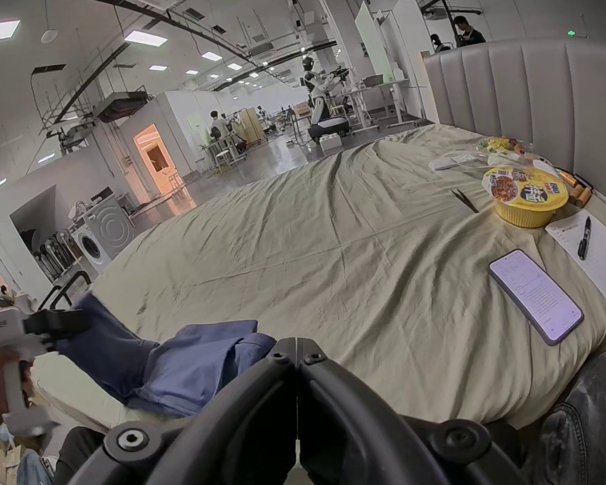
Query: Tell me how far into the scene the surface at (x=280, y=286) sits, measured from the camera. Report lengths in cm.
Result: 43.6
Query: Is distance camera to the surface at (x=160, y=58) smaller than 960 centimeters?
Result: yes
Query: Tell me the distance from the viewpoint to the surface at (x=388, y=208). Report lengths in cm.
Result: 52.6
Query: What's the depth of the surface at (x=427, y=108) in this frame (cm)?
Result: 269.7
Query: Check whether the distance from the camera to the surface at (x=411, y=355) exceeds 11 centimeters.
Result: yes
